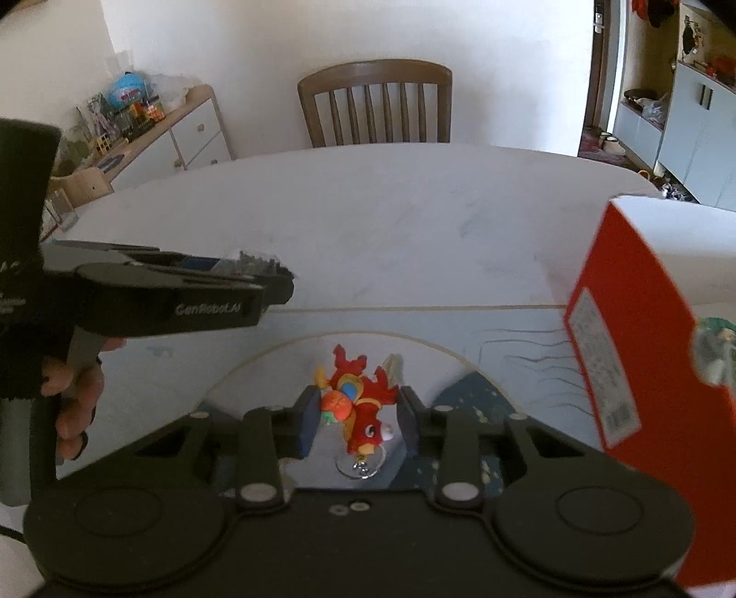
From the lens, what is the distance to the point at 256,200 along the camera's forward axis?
388 millimetres

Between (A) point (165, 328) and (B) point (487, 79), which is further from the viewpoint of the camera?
(B) point (487, 79)

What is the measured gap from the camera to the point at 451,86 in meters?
0.888

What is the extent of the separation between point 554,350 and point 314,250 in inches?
8.72

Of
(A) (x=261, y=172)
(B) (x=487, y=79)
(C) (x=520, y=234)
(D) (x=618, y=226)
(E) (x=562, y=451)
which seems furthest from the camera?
(B) (x=487, y=79)

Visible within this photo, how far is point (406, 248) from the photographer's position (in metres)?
0.299

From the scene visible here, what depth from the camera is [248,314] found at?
152 millimetres

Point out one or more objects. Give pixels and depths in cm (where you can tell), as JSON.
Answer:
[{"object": "box", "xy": [644, 359], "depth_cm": 13.0}, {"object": "key ring", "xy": [357, 405]}, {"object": "table", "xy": [391, 221], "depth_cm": 32.5}]

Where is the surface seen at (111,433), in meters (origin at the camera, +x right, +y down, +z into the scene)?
(-0.203, 0.096, 0.212)

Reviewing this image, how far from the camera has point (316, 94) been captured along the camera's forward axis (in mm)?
846

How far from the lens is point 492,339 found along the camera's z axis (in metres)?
0.230

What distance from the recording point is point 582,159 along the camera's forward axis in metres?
0.385

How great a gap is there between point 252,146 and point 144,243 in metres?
0.886

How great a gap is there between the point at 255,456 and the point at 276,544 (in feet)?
0.090

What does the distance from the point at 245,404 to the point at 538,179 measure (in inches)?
15.60

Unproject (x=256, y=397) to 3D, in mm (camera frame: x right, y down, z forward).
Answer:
(-72, 56, 224)

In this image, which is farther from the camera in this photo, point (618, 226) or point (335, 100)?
point (335, 100)

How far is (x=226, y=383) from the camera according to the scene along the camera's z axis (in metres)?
0.233
